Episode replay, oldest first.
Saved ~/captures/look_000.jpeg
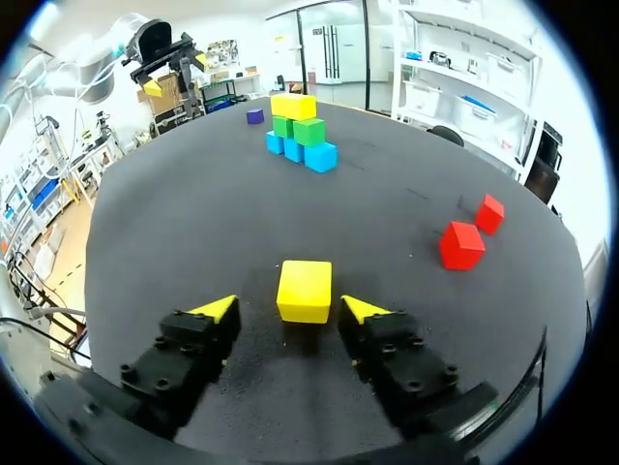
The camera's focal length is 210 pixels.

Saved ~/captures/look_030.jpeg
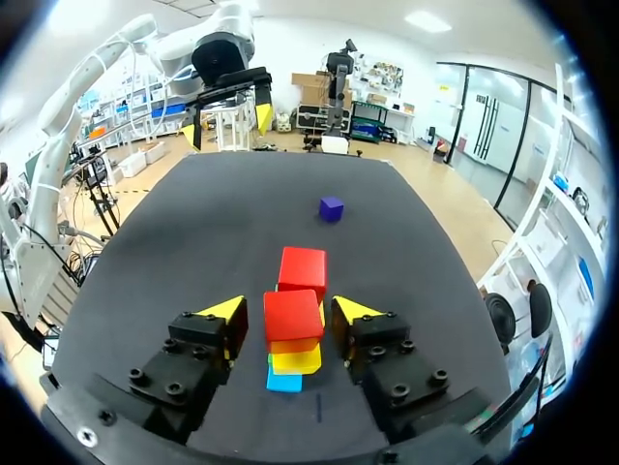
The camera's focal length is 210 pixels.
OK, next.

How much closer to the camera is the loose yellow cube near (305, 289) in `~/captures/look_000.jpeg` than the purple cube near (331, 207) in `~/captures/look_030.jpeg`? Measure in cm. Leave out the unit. 23.2
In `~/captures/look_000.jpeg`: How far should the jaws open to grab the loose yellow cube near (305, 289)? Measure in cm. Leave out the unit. 2.9
